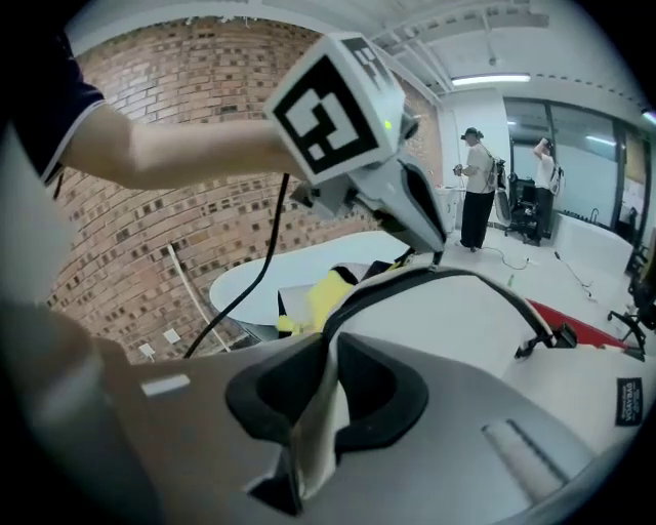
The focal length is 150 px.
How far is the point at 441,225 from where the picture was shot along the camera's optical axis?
0.498 ft

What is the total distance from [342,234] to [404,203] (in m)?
1.223

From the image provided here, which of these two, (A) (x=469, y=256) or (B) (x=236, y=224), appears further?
(A) (x=469, y=256)

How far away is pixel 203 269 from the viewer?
2.410 ft

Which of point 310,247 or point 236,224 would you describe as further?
point 310,247

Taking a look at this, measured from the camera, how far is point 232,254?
82.5 cm

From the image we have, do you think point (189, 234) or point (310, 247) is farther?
point (310, 247)

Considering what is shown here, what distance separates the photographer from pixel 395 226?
0.459 ft

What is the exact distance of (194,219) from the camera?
64.7cm

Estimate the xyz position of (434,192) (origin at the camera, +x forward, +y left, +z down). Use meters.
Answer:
(0.151, -0.118, -0.077)

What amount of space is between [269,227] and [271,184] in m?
0.267

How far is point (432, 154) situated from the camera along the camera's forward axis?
2.017 m

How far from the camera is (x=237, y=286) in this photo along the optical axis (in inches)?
26.30

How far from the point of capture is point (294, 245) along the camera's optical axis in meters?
1.075

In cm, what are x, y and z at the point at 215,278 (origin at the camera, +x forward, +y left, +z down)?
(78.9, 69.1, 11.7)

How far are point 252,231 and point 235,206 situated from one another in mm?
177

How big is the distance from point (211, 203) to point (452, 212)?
2.801 m

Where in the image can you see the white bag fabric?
(319,410)
